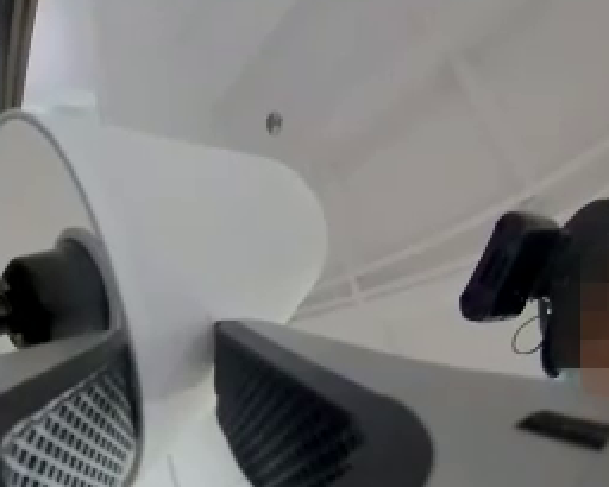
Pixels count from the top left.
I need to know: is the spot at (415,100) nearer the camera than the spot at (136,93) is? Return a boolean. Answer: True
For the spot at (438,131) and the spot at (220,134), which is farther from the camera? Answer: The spot at (220,134)
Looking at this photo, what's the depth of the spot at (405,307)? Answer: 2.81 metres
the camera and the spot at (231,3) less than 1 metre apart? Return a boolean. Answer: False
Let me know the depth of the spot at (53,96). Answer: 3.07 metres
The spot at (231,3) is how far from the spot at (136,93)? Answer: 1.64 metres
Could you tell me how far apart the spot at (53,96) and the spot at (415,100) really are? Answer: 3.67 metres
